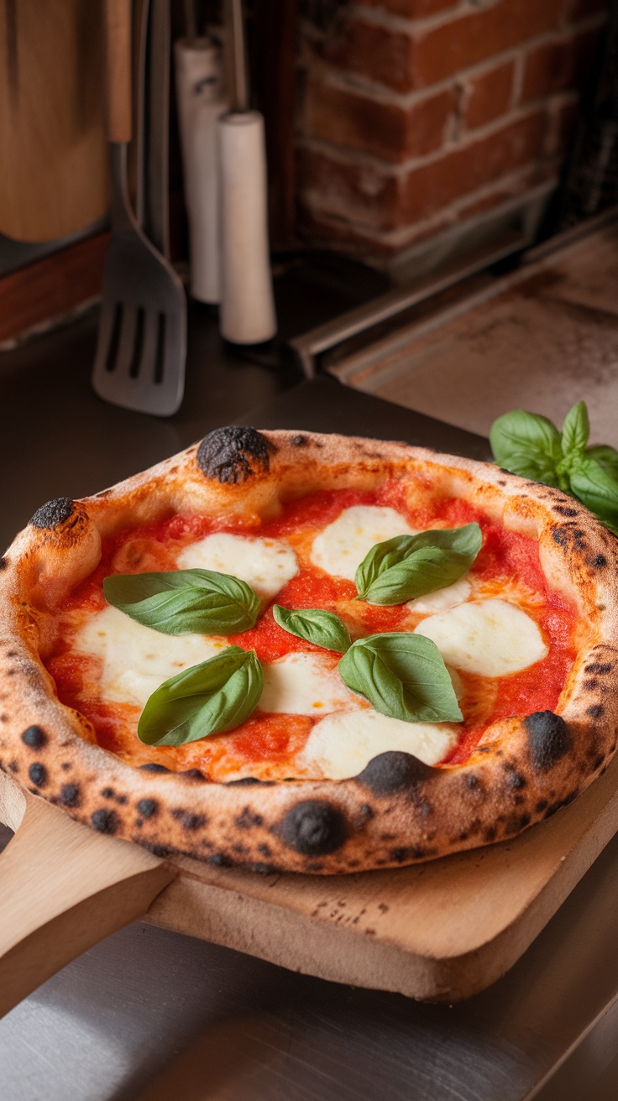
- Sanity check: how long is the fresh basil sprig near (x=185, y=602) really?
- Around 7.5 centimeters.
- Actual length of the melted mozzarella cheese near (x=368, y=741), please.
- Around 7.2 centimeters.
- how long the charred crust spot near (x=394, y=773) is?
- Around 3.3 centimeters.
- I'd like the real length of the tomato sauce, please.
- Around 25.7 centimeters.
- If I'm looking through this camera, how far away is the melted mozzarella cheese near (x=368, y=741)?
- Around 81.2 centimeters.
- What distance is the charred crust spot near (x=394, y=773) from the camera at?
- Around 76.6 centimeters.
